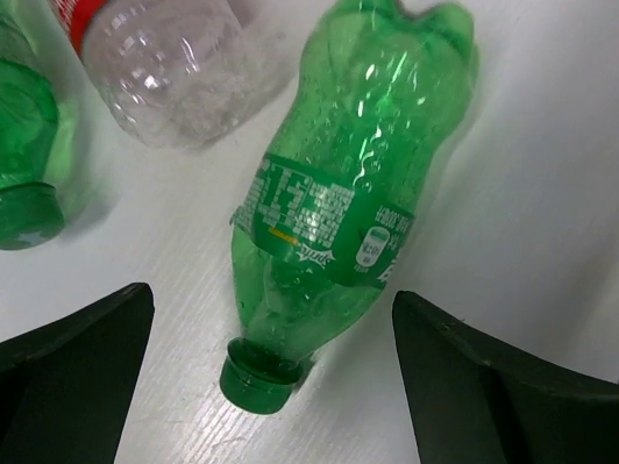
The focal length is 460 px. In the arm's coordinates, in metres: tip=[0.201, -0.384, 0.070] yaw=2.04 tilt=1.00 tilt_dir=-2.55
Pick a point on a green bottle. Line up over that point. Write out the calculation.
Green bottle: pixel (324, 221)
Where the gripper would land: (274, 300)
Gap right in the picture ≈ 0.018 m
Gap up in the picture ≈ 0.025 m
Picture right, in the arm's axes = (cos(yaw), sin(yaw)) = (cos(2.04), sin(2.04)) = (-0.452, 0.892)
Picture up, in the arm's axes = (-sin(yaw), cos(yaw)) = (-0.892, -0.452)
Move = gap right · picture right + gap up · picture up = 0.018 · (-0.452, 0.892) + 0.025 · (-0.892, -0.452) = (-0.030, 0.005) m
Goal = tip + move = (0.201, -0.384) + (-0.030, 0.005) = (0.171, -0.379) m
Length of the move = √((-0.030)² + 0.005²) = 0.030 m
Lined up before moving (within 0.02 m)? 0.030 ≥ 0.02, so no
